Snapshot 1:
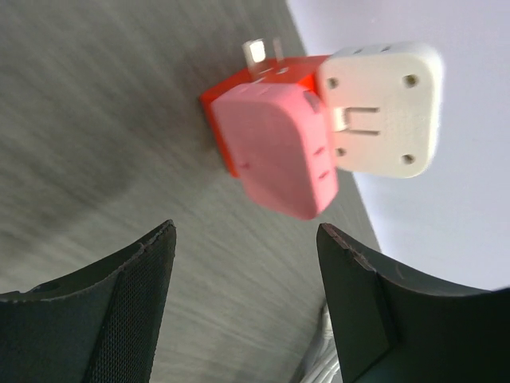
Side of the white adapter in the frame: right.
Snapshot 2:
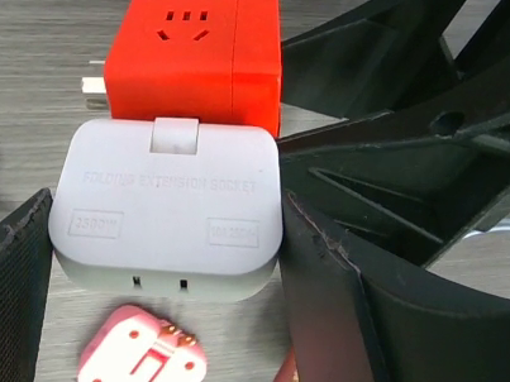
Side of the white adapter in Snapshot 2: left.
